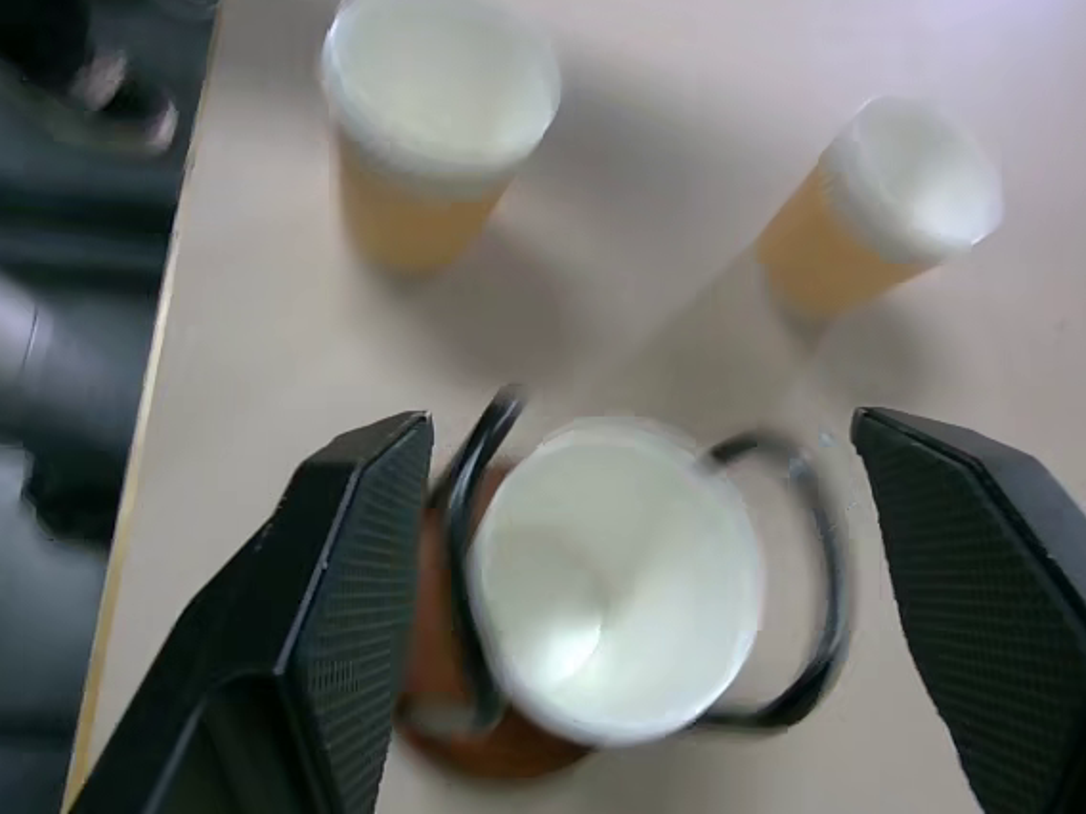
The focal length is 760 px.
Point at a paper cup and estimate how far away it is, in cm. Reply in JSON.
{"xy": [440, 83], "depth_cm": 27.3}
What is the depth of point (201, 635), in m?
0.060
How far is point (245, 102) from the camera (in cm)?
30.1
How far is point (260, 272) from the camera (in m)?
0.278
